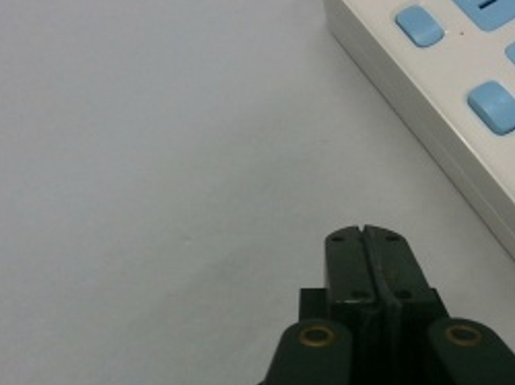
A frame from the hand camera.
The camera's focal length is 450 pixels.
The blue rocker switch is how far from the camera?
About 6 inches.

